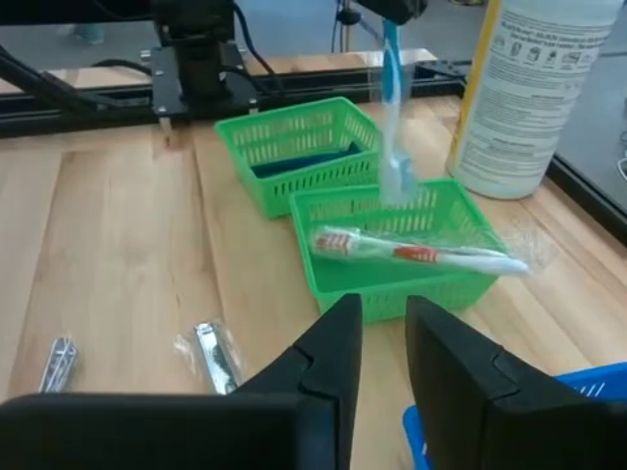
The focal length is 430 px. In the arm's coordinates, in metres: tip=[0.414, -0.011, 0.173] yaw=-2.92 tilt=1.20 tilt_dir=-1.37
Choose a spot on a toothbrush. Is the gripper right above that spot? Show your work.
Toothbrush: pixel (335, 242)
Going straight down, the gripper lands: below the picture
Offset right in the picture ≈ -0.016 m
Offset up in the picture ≈ 0.176 m
Picture right, in the arm's axes = (cos(yaw), sin(yaw)) = (cos(-2.92), sin(-2.92)) = (-0.976, -0.220)
Picture up, in the arm's axes = (-sin(yaw), cos(yaw)) = (0.220, -0.976)
Move = offset right · picture right + offset up · picture up = -0.016 · (-0.976, -0.220) + 0.176 · (0.220, -0.976) = (0.054, -0.168) m
New position = tip + move = (0.414, -0.011) + (0.054, -0.168) = (0.468, -0.179) m
Distance to move = √(0.054² + (-0.168)²) = 0.176 m
Lined up (within 0.02 m)? 0.176 ≥ 0.02, so no
